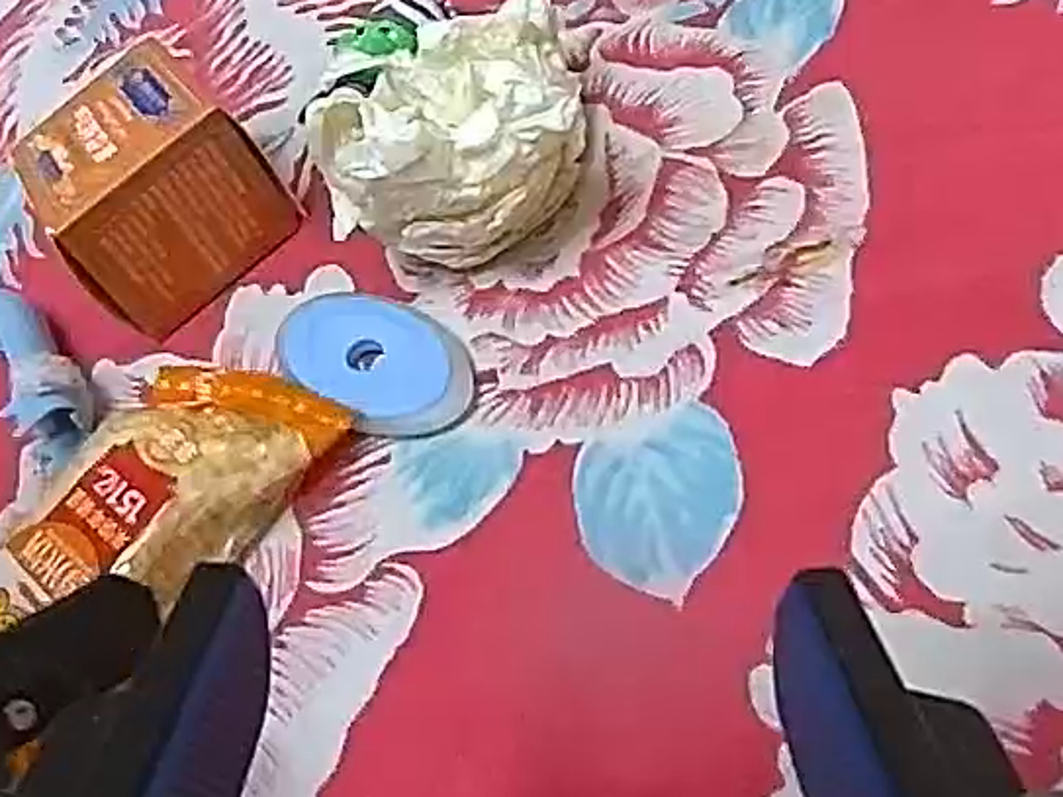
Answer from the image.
Sweeping the blue disc at [359, 353] away from the snack packet at [184, 476] means moving it which way in the image, right or left?
right
Assuming grippers parked at each side edge of the image and the closer one picks things up, will the right gripper pick up the snack packet at [184, 476]?
no
